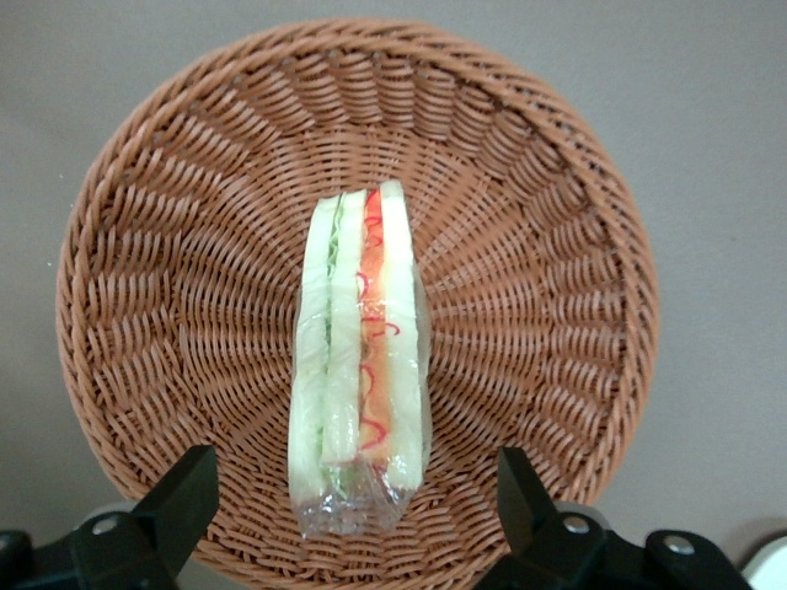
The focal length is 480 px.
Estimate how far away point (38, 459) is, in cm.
30.6
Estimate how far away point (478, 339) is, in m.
0.27
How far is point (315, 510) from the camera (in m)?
0.17
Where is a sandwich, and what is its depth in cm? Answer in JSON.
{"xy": [359, 357], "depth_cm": 18.2}
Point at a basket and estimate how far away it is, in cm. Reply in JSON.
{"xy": [529, 309], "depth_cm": 26.7}
